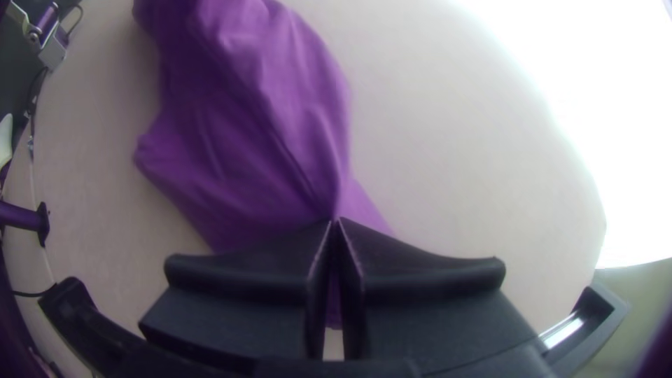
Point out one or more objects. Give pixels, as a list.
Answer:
- purple cloth (244, 155)

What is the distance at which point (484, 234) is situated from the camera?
188 millimetres

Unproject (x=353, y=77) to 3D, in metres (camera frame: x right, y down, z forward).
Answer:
(0.016, -0.077, 0.213)

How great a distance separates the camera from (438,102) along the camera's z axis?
21.9cm

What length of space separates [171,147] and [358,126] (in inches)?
6.16

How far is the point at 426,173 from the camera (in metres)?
0.196

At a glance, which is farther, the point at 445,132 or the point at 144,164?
the point at 445,132

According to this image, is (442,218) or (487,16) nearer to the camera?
(442,218)

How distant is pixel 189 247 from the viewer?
15.5 centimetres

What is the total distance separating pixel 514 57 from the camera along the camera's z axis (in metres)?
0.271

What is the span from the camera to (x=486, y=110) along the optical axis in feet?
0.747

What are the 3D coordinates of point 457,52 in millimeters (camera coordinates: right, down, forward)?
(148, -133, 247)

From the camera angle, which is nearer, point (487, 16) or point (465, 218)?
point (465, 218)

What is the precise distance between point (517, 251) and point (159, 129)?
36.3cm

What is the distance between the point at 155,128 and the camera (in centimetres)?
16.4

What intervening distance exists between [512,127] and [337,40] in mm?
223

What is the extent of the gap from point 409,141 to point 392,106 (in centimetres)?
3.6

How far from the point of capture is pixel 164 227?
155 millimetres
